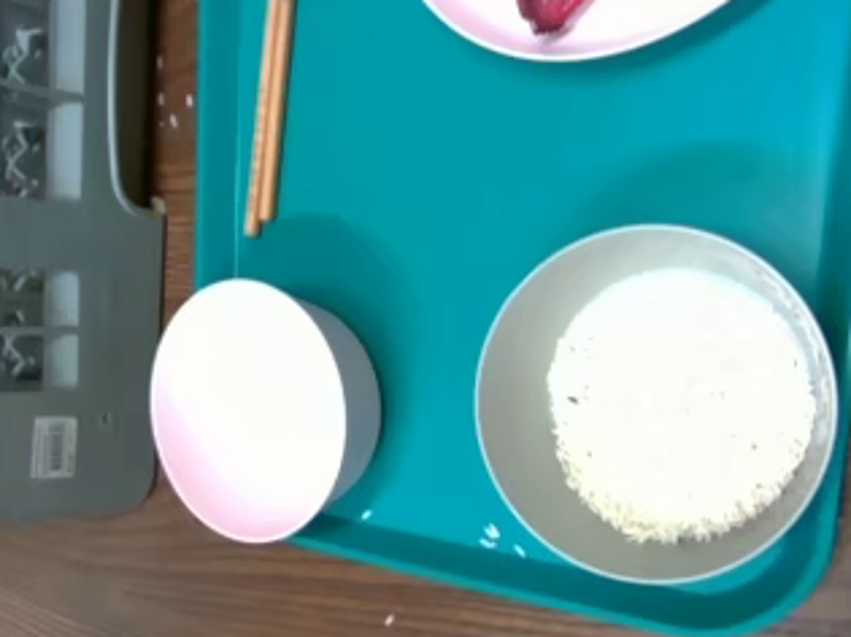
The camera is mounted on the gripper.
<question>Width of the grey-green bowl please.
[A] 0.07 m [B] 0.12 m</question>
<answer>B</answer>
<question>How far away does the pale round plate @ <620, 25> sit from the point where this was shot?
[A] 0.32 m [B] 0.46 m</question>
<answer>A</answer>
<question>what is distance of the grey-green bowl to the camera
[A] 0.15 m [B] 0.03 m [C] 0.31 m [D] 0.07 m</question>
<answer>C</answer>
